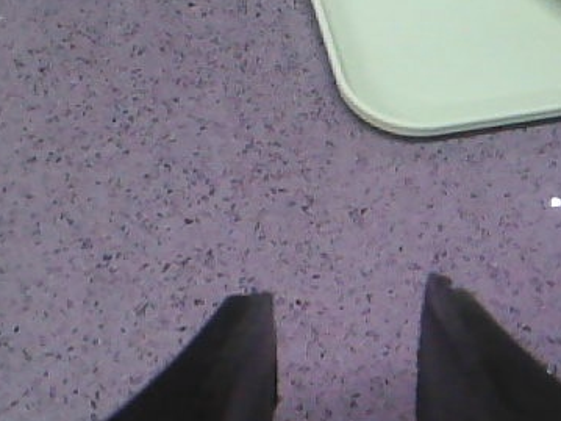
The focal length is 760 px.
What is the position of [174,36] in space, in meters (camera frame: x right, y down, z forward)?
(-0.047, -0.078, 0.344)

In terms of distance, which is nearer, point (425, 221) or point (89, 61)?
point (425, 221)

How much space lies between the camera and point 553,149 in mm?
311

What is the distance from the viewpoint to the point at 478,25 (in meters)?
0.346

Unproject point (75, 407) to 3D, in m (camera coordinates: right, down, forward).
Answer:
(-0.065, 0.063, 0.259)

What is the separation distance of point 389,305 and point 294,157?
2.89 inches

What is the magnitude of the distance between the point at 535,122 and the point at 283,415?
16.2 cm

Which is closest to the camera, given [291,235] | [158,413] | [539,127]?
[158,413]

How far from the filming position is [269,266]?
28.5 centimetres

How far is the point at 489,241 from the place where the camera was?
0.289 m

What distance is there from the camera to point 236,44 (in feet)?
1.122

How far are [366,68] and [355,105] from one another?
0.111 feet

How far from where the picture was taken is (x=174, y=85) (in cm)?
33.0

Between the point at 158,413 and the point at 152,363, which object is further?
the point at 152,363

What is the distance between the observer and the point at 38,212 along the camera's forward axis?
0.977 feet

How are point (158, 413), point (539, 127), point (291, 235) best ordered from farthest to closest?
point (539, 127) > point (291, 235) > point (158, 413)

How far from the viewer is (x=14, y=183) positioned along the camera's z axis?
11.97 inches

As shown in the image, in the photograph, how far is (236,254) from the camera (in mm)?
288

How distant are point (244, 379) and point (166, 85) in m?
0.246

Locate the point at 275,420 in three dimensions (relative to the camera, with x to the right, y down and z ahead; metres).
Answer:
(-0.001, 0.068, 0.257)

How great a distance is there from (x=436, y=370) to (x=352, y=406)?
0.520 feet

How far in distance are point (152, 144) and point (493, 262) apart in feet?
0.466

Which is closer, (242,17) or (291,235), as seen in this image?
(291,235)
